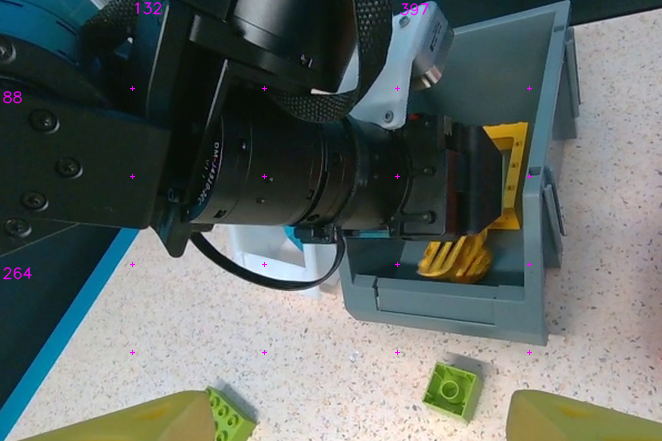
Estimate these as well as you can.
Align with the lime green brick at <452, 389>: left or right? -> Right
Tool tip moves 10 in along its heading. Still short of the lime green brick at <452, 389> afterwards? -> No
